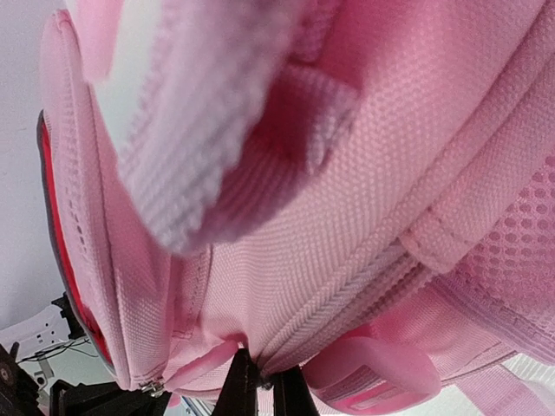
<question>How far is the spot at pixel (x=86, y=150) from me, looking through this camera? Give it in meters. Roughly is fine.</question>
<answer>0.07 meters.</answer>
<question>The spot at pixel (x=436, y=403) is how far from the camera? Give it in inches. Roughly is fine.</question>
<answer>5 inches.</answer>
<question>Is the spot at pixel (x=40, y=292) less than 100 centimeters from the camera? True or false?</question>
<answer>True.</answer>
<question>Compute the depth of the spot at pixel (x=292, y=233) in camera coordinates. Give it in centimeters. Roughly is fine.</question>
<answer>7 centimeters.</answer>
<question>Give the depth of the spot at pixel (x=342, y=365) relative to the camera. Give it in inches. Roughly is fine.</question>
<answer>3 inches.</answer>
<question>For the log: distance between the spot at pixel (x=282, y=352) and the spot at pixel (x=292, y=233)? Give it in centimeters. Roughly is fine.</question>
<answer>4 centimeters.</answer>
